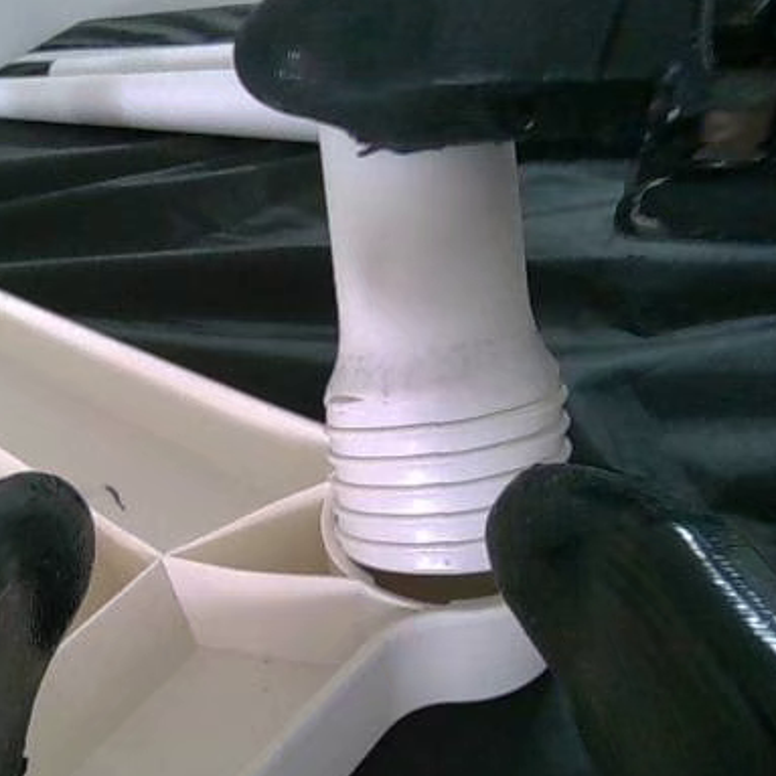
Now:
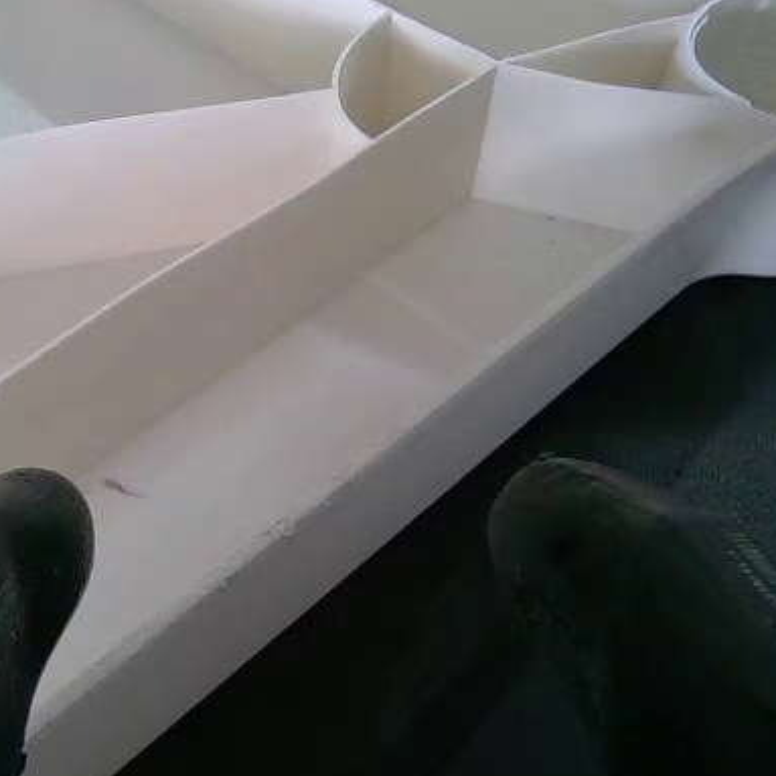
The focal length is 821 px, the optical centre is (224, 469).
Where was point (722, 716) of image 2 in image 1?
on the gripper
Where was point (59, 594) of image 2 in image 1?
on the gripper
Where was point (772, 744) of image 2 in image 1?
on the gripper
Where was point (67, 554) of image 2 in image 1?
on the gripper
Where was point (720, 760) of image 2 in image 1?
on the gripper
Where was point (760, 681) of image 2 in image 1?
on the gripper
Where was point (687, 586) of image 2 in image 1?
on the gripper
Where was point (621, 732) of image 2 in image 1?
on the gripper
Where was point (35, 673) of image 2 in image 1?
on the gripper
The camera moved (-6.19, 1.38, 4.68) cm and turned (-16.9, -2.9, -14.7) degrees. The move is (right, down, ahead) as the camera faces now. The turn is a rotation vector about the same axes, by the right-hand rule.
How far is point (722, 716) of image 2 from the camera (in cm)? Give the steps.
Same point in image 1: it moves with the camera, so can't triangulate
Estimated depth ≈ 6.2 cm
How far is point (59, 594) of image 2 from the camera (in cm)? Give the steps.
Same point in image 1: it moves with the camera, so can't triangulate
Estimated depth ≈ 8.0 cm
